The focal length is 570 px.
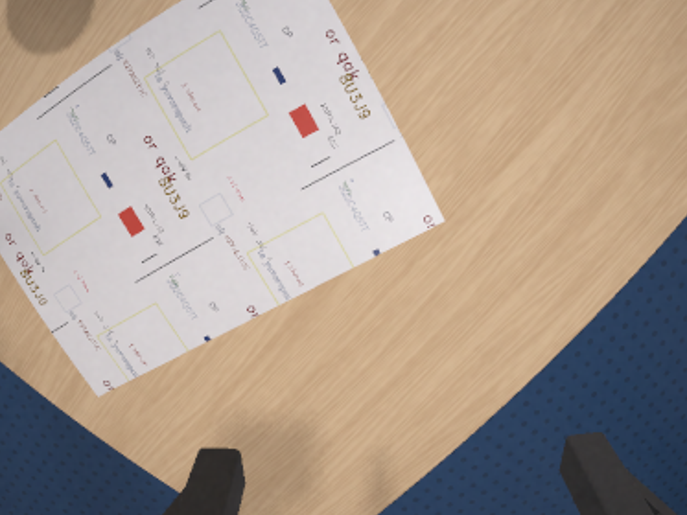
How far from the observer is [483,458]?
136.1cm

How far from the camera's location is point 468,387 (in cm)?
41.2

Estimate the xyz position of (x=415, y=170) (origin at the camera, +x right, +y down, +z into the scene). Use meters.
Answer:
(0.046, -0.057, 0.362)

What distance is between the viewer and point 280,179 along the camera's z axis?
1.189 feet

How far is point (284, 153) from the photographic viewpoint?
357 millimetres

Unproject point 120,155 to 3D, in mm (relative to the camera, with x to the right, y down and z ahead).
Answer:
(-149, -69, 355)

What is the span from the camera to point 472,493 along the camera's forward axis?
55.04 inches

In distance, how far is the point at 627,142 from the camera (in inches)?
14.05

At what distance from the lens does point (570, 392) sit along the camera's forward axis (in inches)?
51.44

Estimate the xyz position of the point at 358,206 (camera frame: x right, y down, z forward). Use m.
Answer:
(0.010, -0.033, 0.369)

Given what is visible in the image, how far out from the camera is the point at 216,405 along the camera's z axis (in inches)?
16.30

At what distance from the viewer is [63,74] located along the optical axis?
33.7cm
